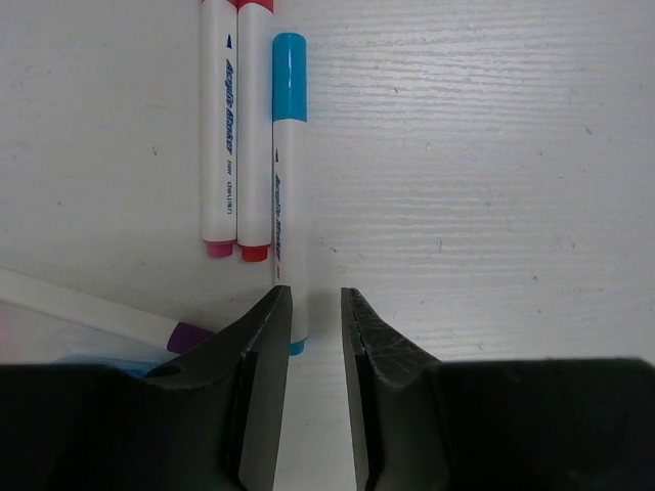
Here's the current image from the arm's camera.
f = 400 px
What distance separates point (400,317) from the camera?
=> About 17.0 centimeters
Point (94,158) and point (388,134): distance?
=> About 11.5 centimeters
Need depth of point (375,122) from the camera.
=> About 15.7 centimeters
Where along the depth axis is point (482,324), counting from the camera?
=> About 17.3 centimeters
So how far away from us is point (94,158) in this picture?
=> About 15.4 centimeters
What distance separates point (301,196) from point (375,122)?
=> About 4.1 centimeters
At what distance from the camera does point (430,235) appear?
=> About 16.5 centimeters
